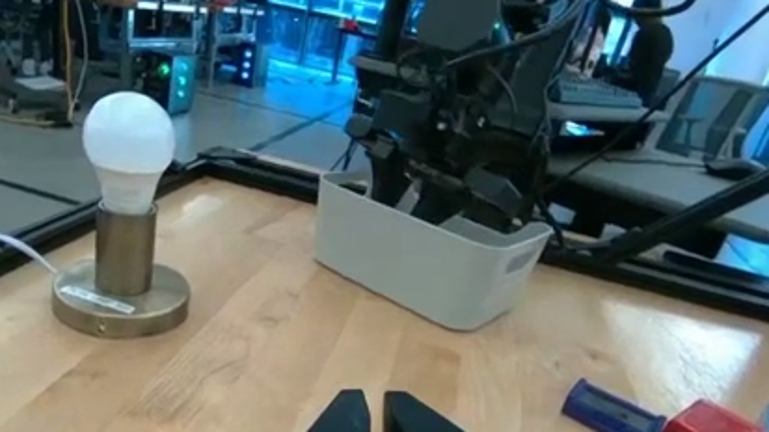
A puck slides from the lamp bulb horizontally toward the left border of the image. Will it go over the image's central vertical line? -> No.
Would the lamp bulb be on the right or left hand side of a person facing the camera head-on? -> Right.
